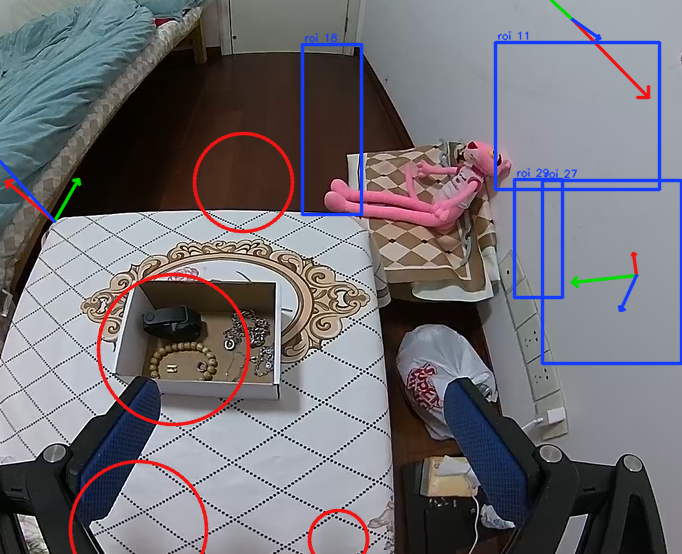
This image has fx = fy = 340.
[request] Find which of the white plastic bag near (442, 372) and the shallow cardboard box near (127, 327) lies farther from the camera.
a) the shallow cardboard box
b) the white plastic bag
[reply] b) the white plastic bag
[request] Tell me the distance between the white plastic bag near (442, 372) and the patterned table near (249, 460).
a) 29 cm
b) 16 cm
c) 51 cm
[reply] c) 51 cm
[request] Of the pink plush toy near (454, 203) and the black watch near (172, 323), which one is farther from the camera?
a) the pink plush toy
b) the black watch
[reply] a) the pink plush toy
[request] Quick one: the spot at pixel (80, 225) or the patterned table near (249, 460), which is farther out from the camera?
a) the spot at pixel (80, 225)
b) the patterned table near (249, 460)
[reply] a) the spot at pixel (80, 225)
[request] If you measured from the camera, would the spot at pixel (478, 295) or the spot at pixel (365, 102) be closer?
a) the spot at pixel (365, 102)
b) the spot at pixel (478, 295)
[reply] b) the spot at pixel (478, 295)
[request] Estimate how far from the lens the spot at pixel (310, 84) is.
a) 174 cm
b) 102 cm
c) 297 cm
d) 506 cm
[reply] a) 174 cm
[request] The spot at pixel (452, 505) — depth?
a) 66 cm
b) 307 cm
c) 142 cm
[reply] a) 66 cm
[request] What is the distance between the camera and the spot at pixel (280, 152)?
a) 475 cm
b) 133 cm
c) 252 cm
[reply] b) 133 cm
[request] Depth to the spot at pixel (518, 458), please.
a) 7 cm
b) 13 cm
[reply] a) 7 cm
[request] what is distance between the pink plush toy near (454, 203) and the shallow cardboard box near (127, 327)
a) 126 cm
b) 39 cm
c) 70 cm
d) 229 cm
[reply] c) 70 cm
